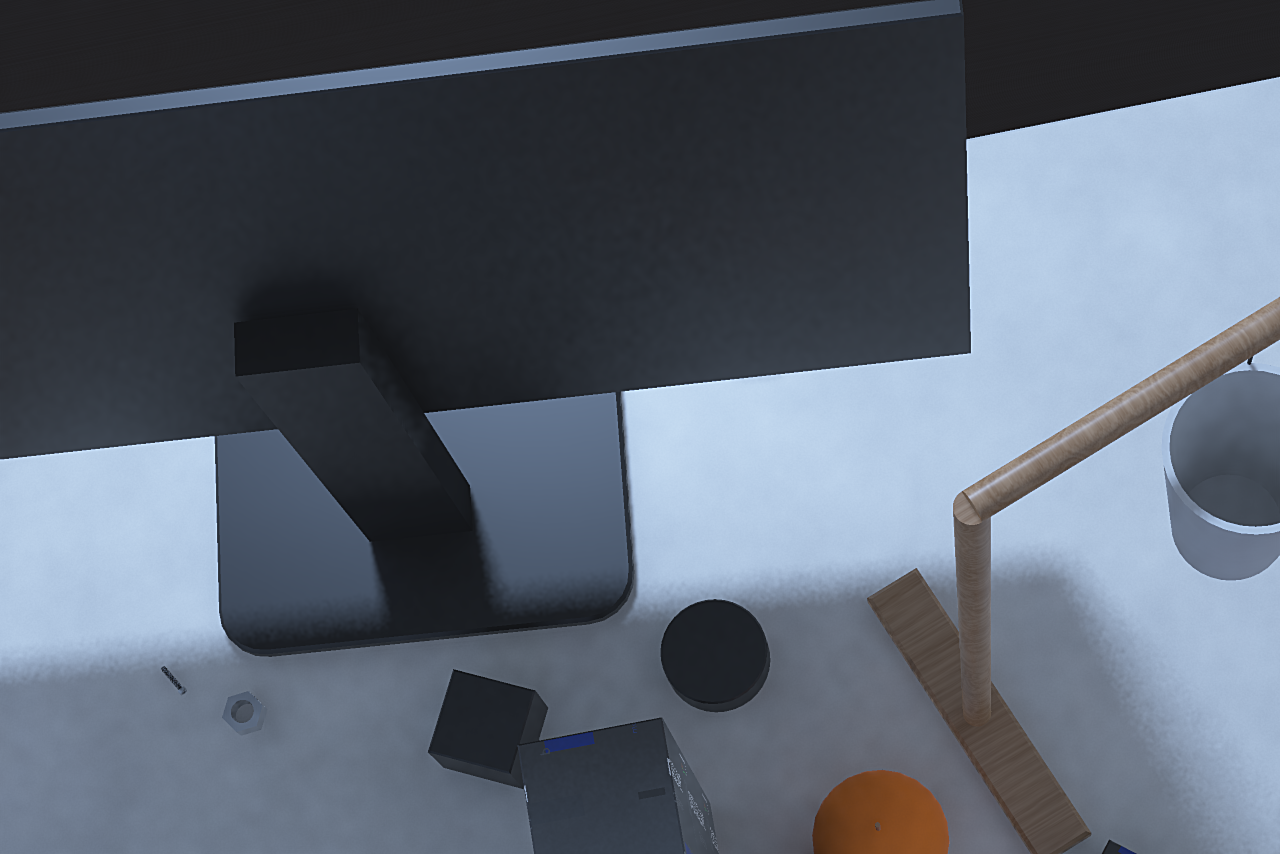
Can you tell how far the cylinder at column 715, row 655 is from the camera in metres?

1.38 m

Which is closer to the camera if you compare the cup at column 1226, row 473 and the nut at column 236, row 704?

the cup

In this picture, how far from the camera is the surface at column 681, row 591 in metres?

1.42 m

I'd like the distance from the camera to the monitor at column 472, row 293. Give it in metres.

1.18 m

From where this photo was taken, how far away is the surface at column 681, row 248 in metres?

1.15 m

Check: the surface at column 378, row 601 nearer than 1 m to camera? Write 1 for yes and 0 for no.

0

